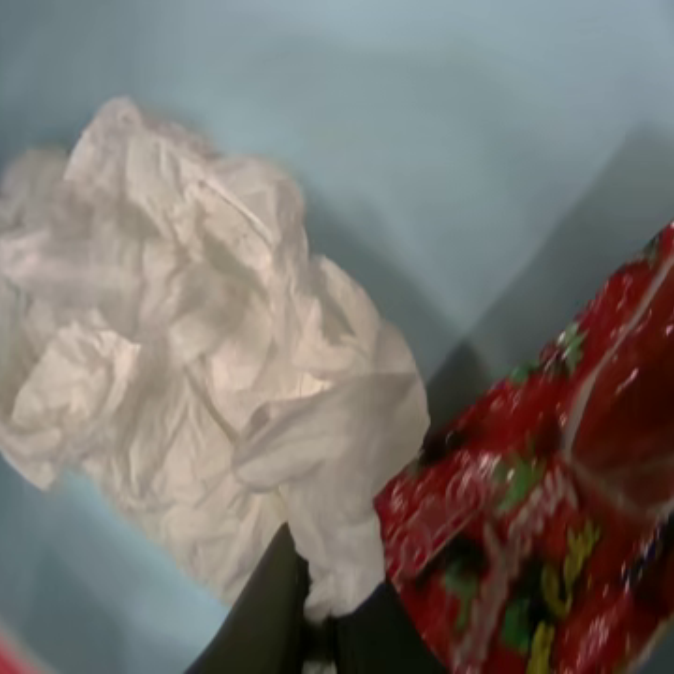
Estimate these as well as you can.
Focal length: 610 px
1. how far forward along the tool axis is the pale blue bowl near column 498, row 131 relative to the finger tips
Approx. 57 mm.
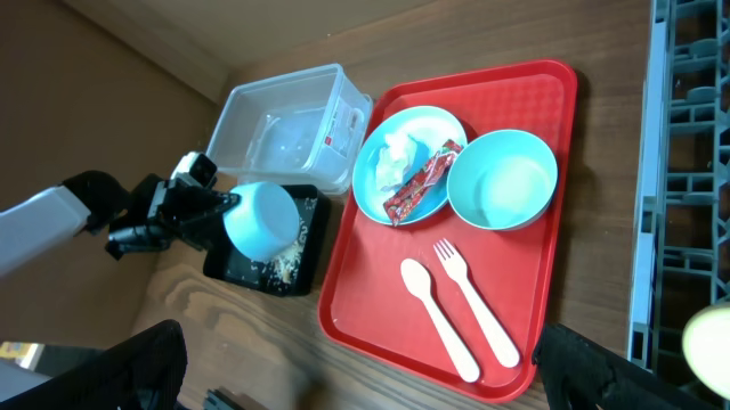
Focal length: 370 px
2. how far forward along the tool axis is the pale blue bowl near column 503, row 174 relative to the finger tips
Approx. 357 mm.
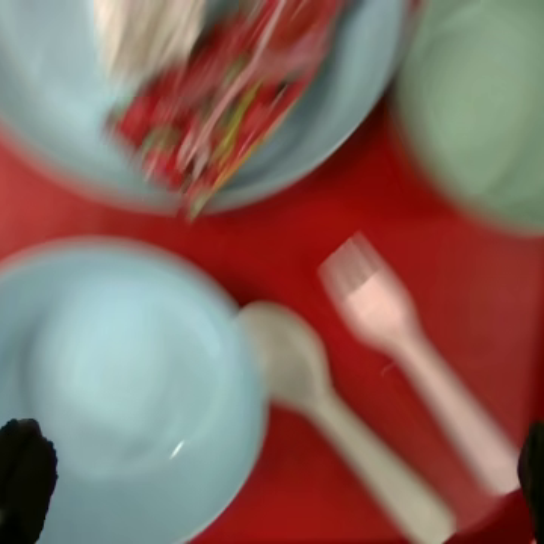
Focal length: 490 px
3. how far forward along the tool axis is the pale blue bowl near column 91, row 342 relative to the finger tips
Approx. 108 mm.
